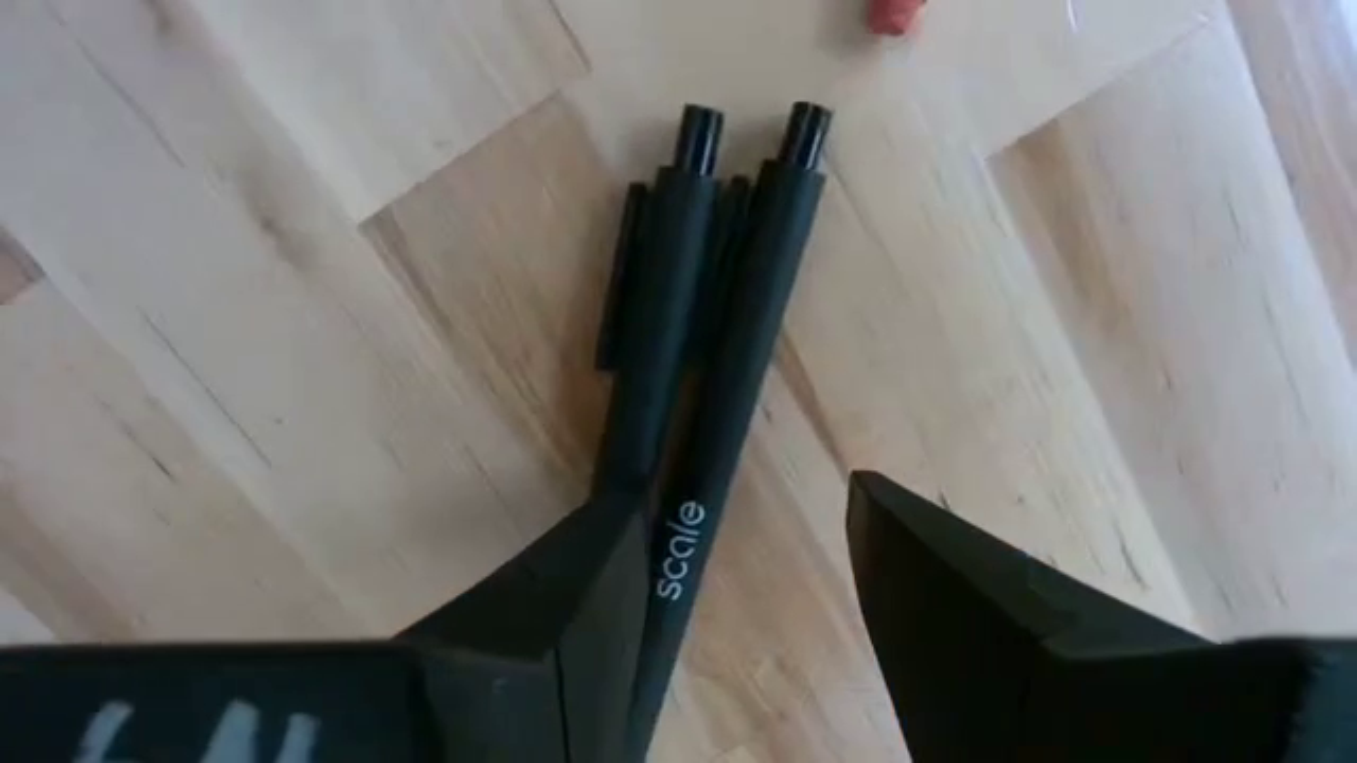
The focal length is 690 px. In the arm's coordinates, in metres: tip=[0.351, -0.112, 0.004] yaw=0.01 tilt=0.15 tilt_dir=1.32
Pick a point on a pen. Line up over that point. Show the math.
Pen: pixel (721, 427)
Going straight down, the gripper lands at: (744, 469)
Error right in the picture: about -0.006 m
Error up in the picture: about 0.011 m
Picture right, in the arm's axes = (cos(yaw), sin(yaw)) = (cos(0.01), sin(0.01)) = (1.000, 0.010)
Picture up, in the arm's axes = (-sin(yaw), cos(yaw)) = (-0.010, 1.000)
Move = error right * picture right + error up * picture up = -0.006 * (1.000, 0.010) + 0.011 * (-0.010, 1.000) = (-0.006, 0.011) m
Goal = tip + move = (0.351, -0.112) + (-0.006, 0.011) = (0.345, -0.101) m
Distance to move = sqrt((-0.006)^2 + 0.011^2) = 0.013 m
Lined up to begin with (within 0.02 m)? 0.013 < 0.02, so yes
